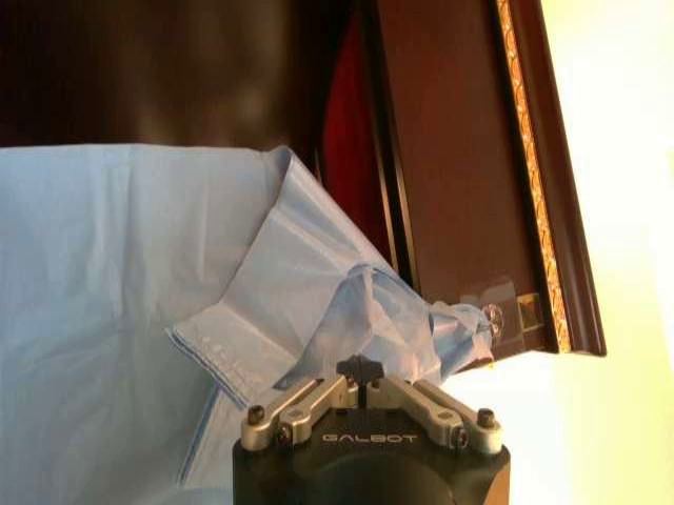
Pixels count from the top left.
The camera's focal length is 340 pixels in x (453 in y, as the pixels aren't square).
Looking at this photo, what's the depth of the spot at <184, 271>?
Options: 27.0 cm | 18.9 cm
27.0 cm
Along the viewing direction, how far away is the spot at <370, 77>?
Options: 35.6 cm | 52.8 cm
35.6 cm
What distance separates the spot at <194, 466> from the spot at <177, 59>?
Options: 18.3 cm | 26.3 cm | 37.8 cm | 12.7 cm
26.3 cm
Give me the depth of the spot at <410, 182>.
Options: 32.2 cm | 8.6 cm | 20.7 cm | 13.3 cm
32.2 cm
